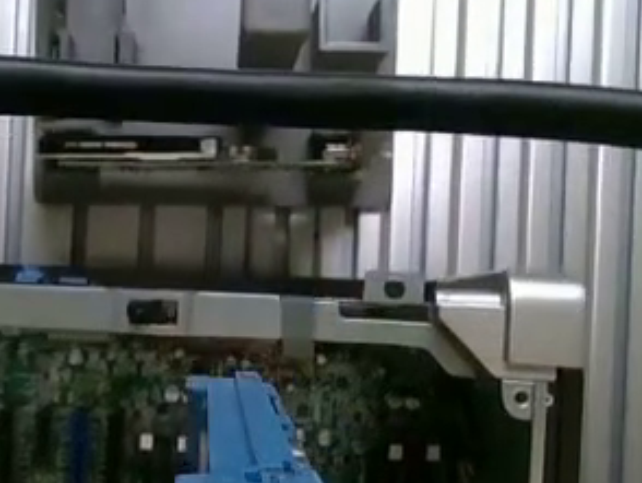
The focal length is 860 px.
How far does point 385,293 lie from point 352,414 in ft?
0.48

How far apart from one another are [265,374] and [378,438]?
7.3 centimetres

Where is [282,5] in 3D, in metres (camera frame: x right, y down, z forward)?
(-0.017, -0.098, 0.371)

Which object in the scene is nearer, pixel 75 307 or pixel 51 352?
pixel 75 307

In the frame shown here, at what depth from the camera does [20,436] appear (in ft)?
1.51

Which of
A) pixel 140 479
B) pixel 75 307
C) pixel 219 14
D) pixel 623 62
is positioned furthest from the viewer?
pixel 623 62

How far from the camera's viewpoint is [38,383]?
465mm

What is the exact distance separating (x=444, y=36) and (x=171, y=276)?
0.21 meters

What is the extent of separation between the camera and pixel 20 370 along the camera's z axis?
0.47 metres

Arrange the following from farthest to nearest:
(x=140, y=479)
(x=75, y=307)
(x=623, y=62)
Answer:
1. (x=623, y=62)
2. (x=140, y=479)
3. (x=75, y=307)

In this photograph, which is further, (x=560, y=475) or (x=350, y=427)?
(x=350, y=427)

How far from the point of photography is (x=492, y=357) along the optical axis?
0.35 metres

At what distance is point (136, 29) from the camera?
0.50 metres

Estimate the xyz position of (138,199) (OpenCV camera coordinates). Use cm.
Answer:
(-10.7, -2.4, 49.8)

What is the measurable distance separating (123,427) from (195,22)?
23.7 centimetres

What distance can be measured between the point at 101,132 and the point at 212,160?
0.191ft

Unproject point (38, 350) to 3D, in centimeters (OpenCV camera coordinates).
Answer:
(-16.0, 6.1, 46.6)

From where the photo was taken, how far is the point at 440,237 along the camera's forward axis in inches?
20.50

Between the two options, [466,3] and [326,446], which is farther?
[466,3]

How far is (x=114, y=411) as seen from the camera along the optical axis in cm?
46.4

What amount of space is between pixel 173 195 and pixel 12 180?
95 millimetres

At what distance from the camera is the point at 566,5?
0.54 metres

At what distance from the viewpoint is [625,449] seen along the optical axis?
0.52 m
